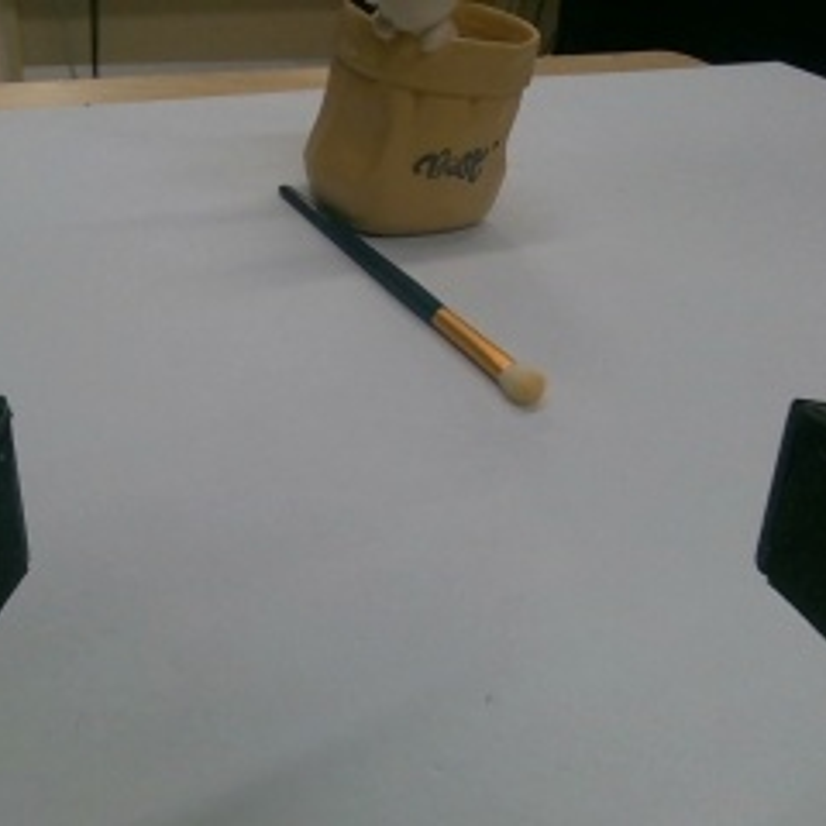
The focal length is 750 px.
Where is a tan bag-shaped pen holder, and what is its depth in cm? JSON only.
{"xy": [418, 115], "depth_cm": 27.3}
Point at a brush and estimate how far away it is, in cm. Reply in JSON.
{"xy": [517, 380], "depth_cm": 23.1}
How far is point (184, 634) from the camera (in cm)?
15.9
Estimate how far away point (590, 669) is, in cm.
16.4
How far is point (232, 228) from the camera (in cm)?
29.7
